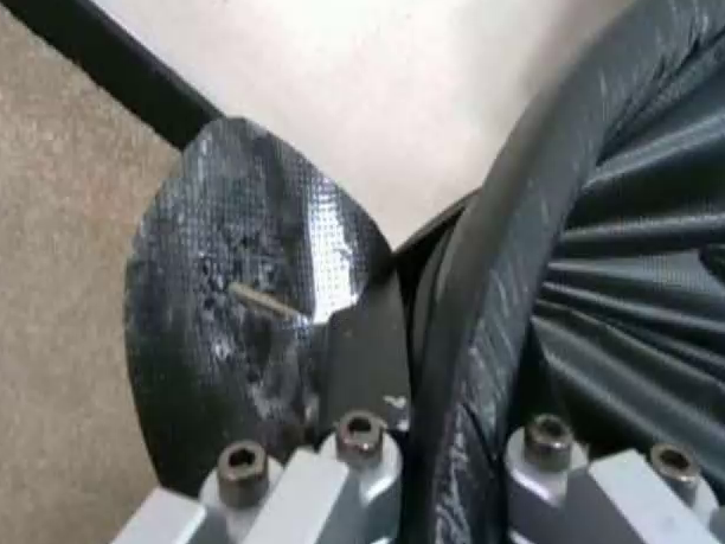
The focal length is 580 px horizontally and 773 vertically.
Question: Estimate how far from the lens pixel [463, 162] is. (in centimeters)
Answer: 53.9

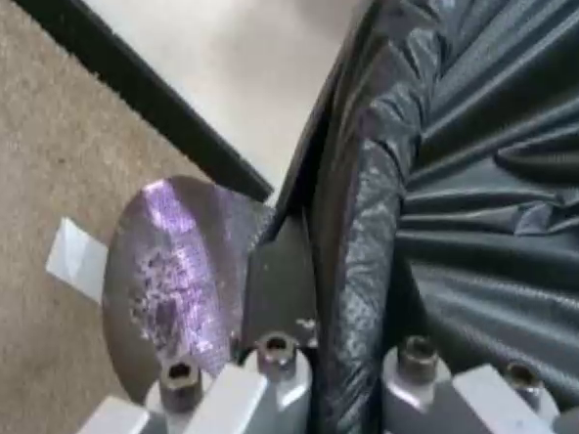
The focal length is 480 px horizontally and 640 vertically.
Question: Estimate how far from the lens pixel [85, 278] is. (in centimeters)
Answer: 49.6

